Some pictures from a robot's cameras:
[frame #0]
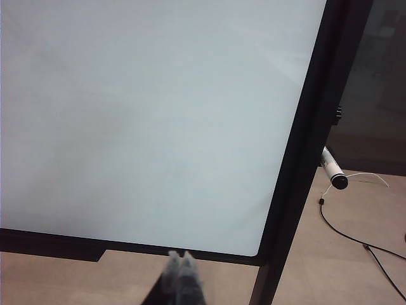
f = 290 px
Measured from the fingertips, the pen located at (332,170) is 25.6 centimeters away.
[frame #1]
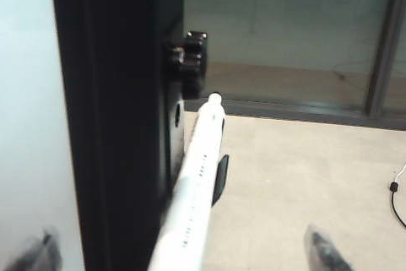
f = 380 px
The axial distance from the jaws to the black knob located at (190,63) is 4.5 centimeters.
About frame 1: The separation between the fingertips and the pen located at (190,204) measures 3.5 centimeters.
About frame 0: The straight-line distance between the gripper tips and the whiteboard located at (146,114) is 25.3 centimeters.
